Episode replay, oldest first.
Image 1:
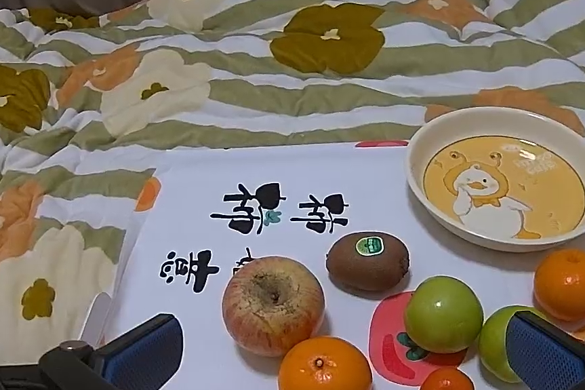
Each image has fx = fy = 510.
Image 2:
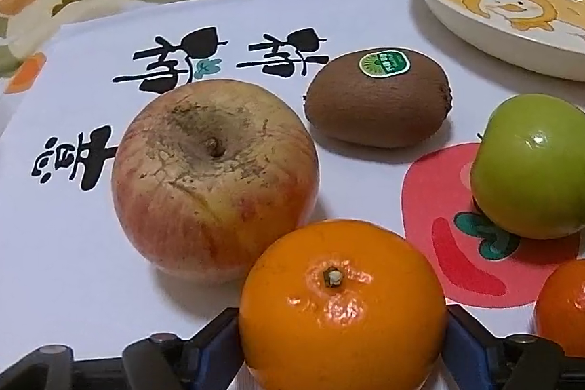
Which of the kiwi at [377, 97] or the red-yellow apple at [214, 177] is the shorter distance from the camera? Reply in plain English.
Looks like the red-yellow apple.
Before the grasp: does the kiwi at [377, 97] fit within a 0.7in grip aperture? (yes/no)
no
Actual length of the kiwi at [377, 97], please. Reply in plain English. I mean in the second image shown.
It's about 2.6in long.
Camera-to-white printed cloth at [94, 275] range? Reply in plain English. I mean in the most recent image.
The depth is 7.6in.
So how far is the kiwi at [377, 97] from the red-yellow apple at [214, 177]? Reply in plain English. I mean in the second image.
That's roughly 3.4in.
